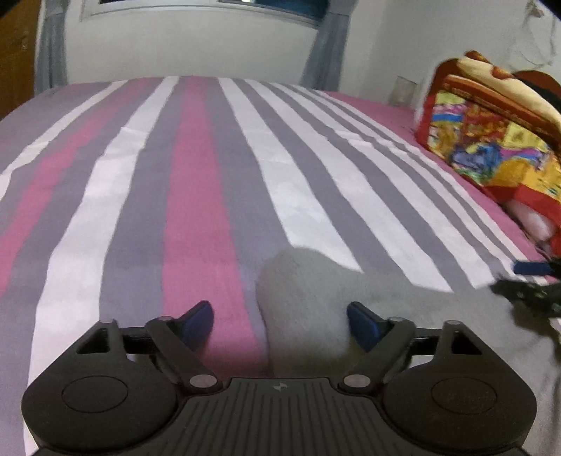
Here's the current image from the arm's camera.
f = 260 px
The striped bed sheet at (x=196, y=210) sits 21.6 centimetres from the camera.
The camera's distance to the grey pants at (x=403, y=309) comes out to 16.3 centimetres.
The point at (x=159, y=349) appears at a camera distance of 7.5 centimetres.
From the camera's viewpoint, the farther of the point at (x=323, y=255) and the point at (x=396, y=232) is the point at (x=396, y=232).
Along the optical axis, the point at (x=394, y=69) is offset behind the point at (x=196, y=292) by 121.4 centimetres.
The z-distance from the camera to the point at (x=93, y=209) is 18.9 centimetres.
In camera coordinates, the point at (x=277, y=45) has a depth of 135.6 centimetres.
